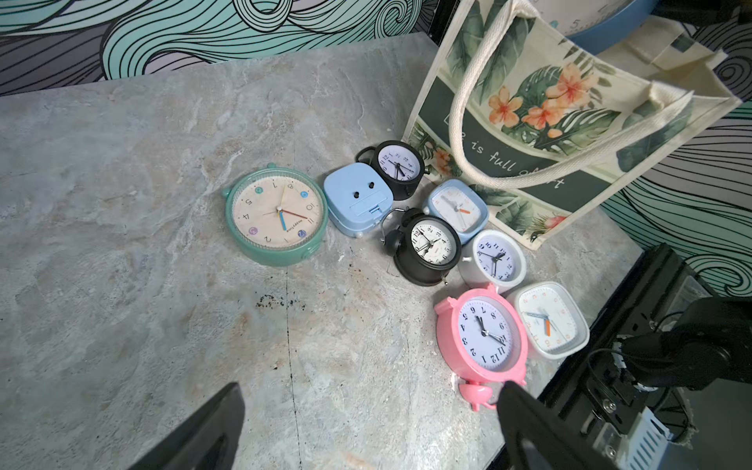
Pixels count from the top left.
Q1. How far forward along the tool axis does the canvas bag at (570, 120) sit relative to the gripper's fingertips?
Options: 254 millimetres | 174 millimetres | 370 millimetres
A1. 254 millimetres

Q2. How far forward, along the gripper's axis, is the blue-rimmed alarm clock at (452, 203) from the tips of the jaws?
Options: 2540 millimetres | 1294 millimetres | 659 millimetres | 336 millimetres
A2. 336 millimetres

Q3. Determine the displacement, expressed in the gripper frame, that brings the fingertips to the handle at (672, 98).
Options: right by 272 millimetres, down by 88 millimetres and forward by 203 millimetres | left by 272 millimetres, down by 88 millimetres and forward by 203 millimetres | right by 272 millimetres, up by 88 millimetres and forward by 203 millimetres | left by 272 millimetres, up by 88 millimetres and forward by 203 millimetres
A3. right by 272 millimetres, up by 88 millimetres and forward by 203 millimetres

Q4. Vertical misalignment, gripper frame, to the canvas bag: how much and which way?
Options: down by 68 millimetres | up by 68 millimetres
A4. up by 68 millimetres

